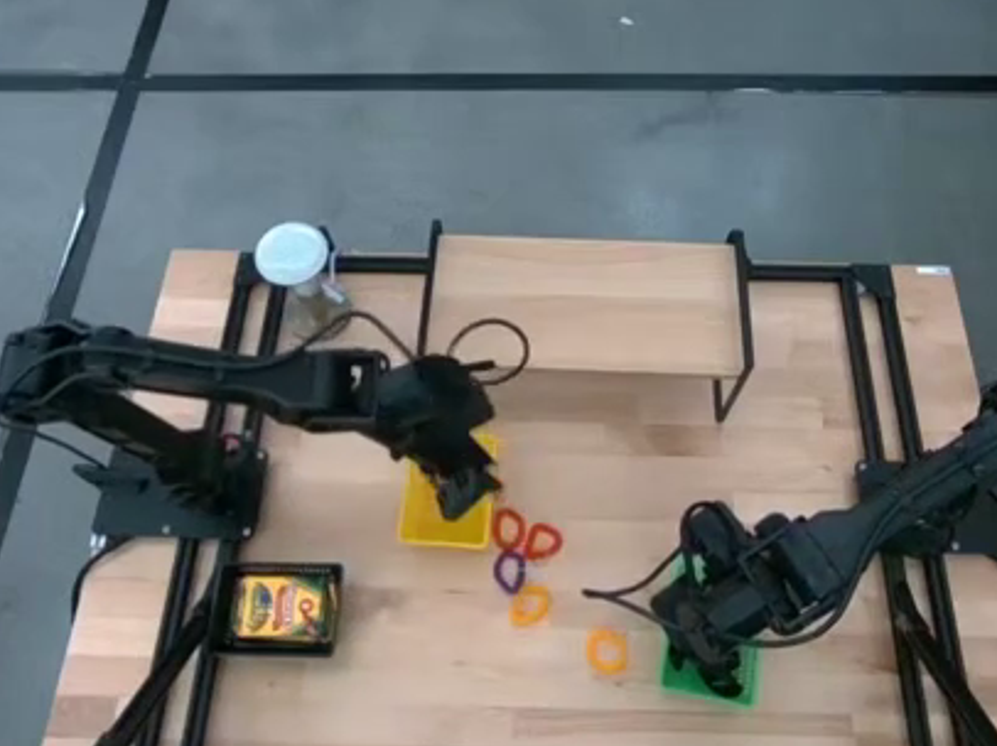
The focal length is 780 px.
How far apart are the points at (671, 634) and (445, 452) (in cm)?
30.5
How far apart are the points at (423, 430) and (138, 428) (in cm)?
30.2
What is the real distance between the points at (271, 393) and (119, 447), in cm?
23.0
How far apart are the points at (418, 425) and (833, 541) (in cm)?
41.7
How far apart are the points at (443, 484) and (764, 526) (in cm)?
35.6
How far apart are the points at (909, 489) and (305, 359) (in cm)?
55.4
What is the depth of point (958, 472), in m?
0.65
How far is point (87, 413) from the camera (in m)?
0.75
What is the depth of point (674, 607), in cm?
80.9
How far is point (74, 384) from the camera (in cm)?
67.6
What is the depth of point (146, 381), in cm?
69.2
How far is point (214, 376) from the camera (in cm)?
70.8
